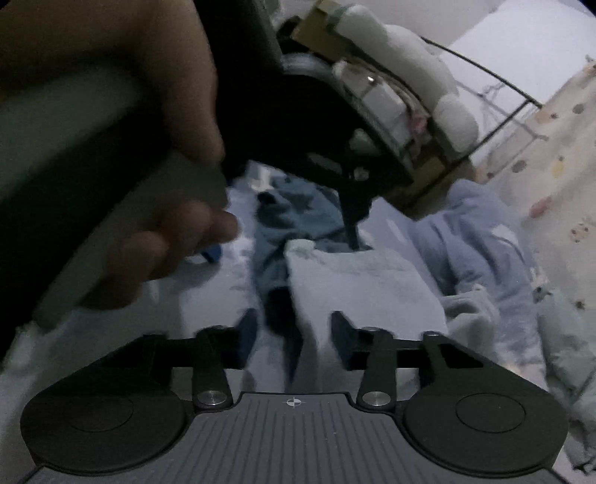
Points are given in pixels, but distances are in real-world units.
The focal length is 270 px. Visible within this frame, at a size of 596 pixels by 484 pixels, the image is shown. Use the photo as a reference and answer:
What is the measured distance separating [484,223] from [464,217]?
69mm

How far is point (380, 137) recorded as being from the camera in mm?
111

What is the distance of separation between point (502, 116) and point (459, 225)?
0.893m

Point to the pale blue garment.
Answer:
[357, 282]

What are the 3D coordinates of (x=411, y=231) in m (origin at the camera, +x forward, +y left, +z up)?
(0.782, -0.346, 0.051)

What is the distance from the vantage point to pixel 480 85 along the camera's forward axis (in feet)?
3.704

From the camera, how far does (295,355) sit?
188 mm

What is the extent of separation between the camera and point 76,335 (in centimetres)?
10.2

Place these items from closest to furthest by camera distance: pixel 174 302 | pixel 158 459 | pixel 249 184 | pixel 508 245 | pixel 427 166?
1. pixel 158 459
2. pixel 174 302
3. pixel 249 184
4. pixel 508 245
5. pixel 427 166

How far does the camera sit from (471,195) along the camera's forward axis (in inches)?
29.83

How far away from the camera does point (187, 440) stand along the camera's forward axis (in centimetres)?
4.1

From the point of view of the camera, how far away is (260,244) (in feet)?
0.827

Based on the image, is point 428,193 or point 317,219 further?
point 428,193

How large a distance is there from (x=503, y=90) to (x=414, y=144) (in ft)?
2.571

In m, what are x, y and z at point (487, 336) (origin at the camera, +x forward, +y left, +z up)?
(0.233, -0.204, -0.092)

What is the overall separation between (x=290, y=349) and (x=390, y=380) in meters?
0.139

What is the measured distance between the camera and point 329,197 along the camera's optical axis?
392 mm

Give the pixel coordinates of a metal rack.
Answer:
(526, 107)

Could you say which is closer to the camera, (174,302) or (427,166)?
(174,302)

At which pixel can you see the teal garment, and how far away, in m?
[291,220], 0.281 m
